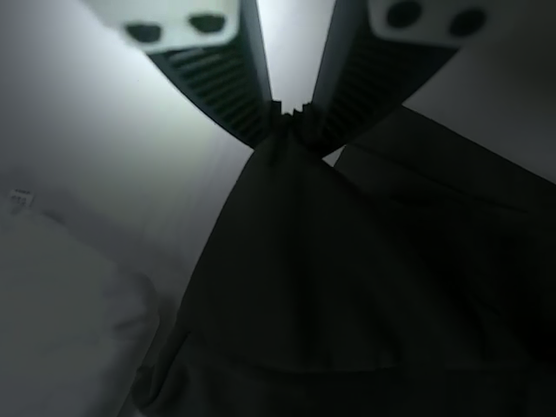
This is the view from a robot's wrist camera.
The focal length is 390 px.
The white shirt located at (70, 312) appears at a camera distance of 19 cm.
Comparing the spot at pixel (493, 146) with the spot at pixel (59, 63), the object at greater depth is the spot at pixel (59, 63).
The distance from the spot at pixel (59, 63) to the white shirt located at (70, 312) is 15 cm.
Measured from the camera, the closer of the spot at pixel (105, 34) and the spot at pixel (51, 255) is the spot at pixel (51, 255).
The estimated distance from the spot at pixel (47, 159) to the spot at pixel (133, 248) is 8 cm.
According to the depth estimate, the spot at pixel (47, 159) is 23 cm from the camera.
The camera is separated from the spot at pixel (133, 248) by 21 cm.
